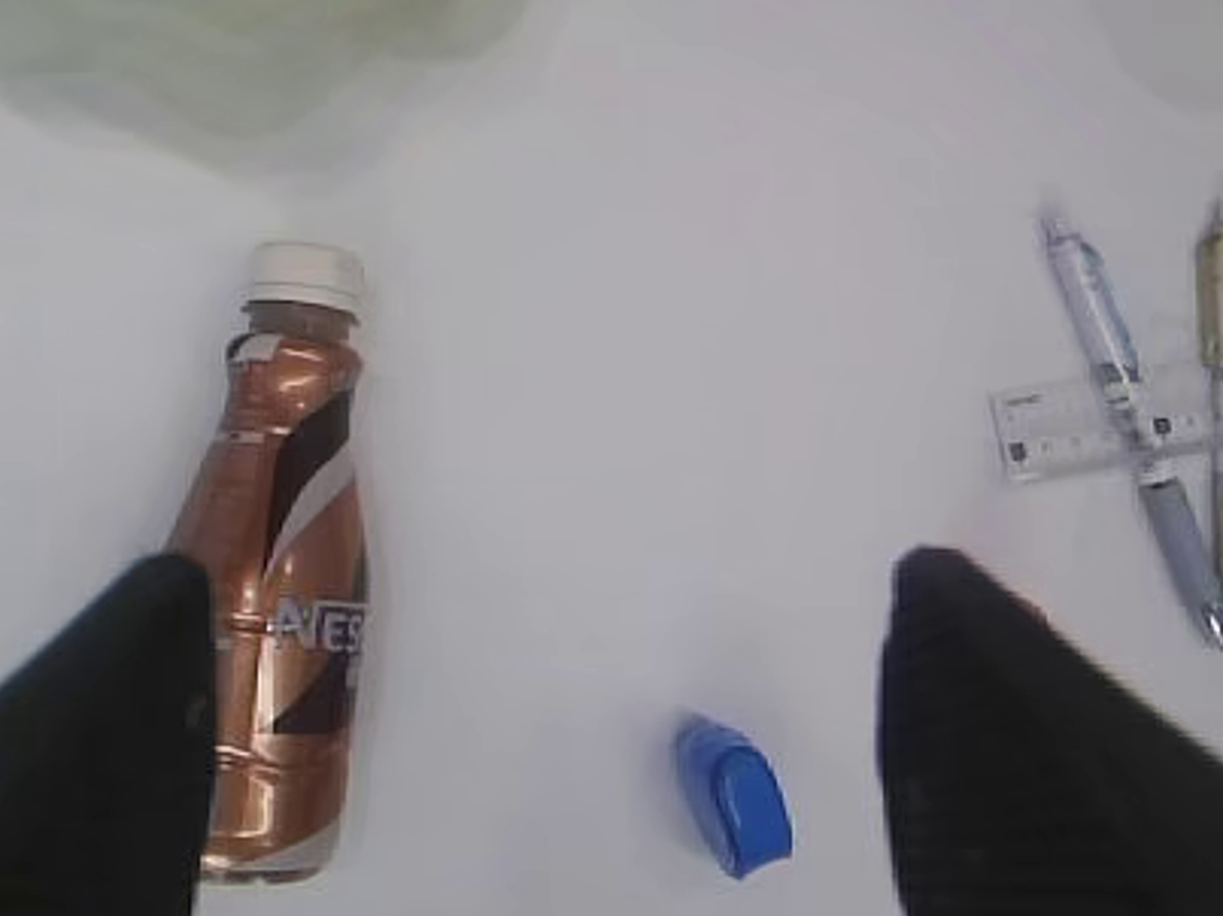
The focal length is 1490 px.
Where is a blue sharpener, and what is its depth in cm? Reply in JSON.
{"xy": [726, 784], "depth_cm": 41.0}
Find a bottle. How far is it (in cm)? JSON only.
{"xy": [268, 526], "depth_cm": 38.5}
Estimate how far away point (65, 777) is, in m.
0.09
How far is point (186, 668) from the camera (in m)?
0.11
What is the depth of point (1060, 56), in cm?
50.6
